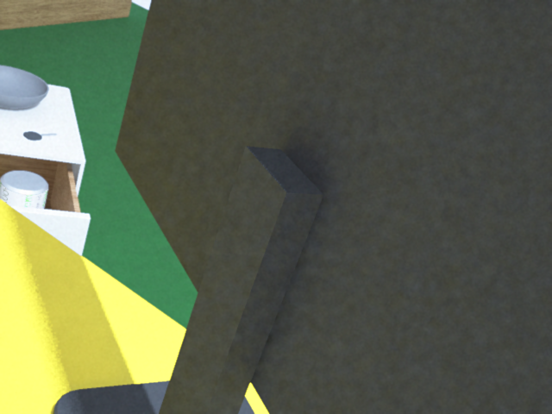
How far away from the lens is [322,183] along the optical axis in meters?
0.41

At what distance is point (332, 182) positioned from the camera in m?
0.41

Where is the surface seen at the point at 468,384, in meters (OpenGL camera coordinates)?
(0.084, -0.077, -0.317)

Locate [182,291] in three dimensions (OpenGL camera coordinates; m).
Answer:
(-0.313, -0.281, -2.429)

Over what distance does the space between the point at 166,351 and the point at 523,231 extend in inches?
18.06

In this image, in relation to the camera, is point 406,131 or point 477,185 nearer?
point 477,185

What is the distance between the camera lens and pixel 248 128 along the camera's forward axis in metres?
0.49

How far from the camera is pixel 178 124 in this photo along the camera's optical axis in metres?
0.58

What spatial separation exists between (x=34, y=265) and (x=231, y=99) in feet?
1.12

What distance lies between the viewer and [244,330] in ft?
1.45

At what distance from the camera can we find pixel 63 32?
4386mm

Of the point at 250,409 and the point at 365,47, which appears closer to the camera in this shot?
the point at 365,47

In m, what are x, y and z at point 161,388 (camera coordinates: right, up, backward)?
(-0.099, -0.157, -0.626)

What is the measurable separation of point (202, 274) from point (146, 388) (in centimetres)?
14.4

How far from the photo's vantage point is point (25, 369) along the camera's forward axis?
2.000 ft

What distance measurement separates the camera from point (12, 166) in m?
1.30

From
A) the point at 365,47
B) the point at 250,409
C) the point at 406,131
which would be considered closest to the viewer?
the point at 406,131

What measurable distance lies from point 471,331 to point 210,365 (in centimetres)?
20.2

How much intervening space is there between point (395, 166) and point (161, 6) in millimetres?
341

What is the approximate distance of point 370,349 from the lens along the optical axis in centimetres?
37.3

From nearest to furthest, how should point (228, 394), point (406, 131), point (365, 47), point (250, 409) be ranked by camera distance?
point (406, 131)
point (365, 47)
point (228, 394)
point (250, 409)

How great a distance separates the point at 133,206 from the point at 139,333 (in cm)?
216.7
